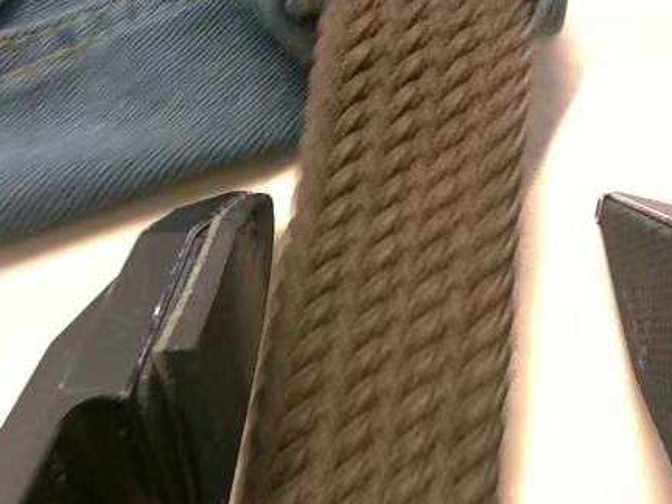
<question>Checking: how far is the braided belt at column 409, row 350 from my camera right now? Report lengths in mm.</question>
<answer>I'd say 83 mm.</answer>
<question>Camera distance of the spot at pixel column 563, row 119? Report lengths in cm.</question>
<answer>Depth: 11.2 cm.</answer>
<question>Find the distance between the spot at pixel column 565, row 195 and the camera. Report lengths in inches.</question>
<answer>It's roughly 4.2 in from the lens.</answer>
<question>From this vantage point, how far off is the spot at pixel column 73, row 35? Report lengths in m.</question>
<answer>Approximately 0.118 m.</answer>
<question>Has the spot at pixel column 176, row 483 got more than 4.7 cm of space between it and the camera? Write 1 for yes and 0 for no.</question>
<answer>1</answer>
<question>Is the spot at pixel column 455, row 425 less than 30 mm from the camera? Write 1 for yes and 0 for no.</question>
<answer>0</answer>
